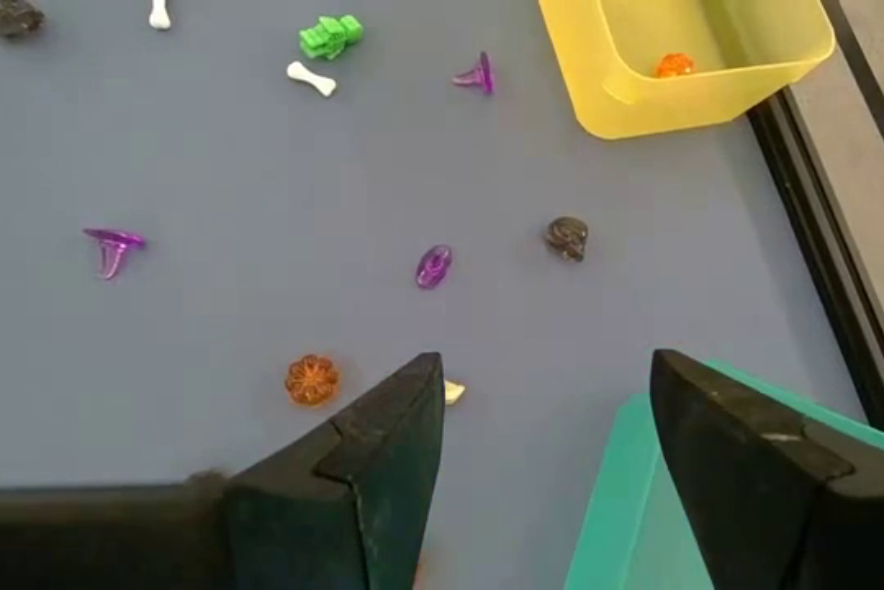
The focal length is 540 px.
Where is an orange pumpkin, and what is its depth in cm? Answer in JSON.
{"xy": [308, 381], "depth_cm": 24.0}
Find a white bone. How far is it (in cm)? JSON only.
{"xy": [311, 81], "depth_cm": 28.0}
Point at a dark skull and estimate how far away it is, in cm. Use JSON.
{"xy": [567, 238], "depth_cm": 27.8}
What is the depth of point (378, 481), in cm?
6.6
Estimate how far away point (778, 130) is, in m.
0.319
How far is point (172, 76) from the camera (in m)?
0.270
